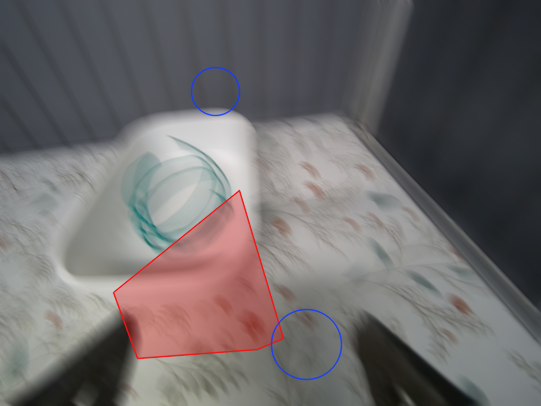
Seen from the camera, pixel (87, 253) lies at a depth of 186 mm.
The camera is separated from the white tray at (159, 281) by 146 mm.
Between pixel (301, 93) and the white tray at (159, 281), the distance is 411 mm.
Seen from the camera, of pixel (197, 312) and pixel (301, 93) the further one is pixel (301, 93).
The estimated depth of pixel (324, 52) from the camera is 405 mm.
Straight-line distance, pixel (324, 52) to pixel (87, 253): 444 mm.
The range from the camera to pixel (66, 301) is 199 mm.
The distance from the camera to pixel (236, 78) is 402 mm.
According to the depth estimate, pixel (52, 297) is 201 mm from the camera.
